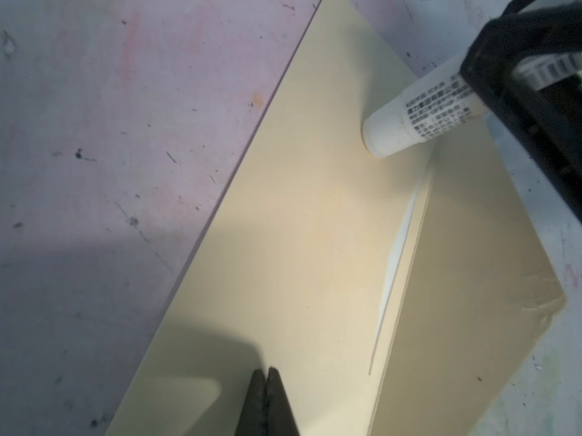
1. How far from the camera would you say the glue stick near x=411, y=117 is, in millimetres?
It's 121 mm away.
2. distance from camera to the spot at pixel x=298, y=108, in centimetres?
Approximately 12.5 cm.
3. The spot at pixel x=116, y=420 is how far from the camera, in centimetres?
It's roughly 6.8 cm from the lens.
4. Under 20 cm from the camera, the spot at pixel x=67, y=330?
Yes.
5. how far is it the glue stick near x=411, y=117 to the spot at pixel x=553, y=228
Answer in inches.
Somewhere around 8.7 in.
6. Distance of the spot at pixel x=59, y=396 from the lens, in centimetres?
I'd say 6.3 cm.
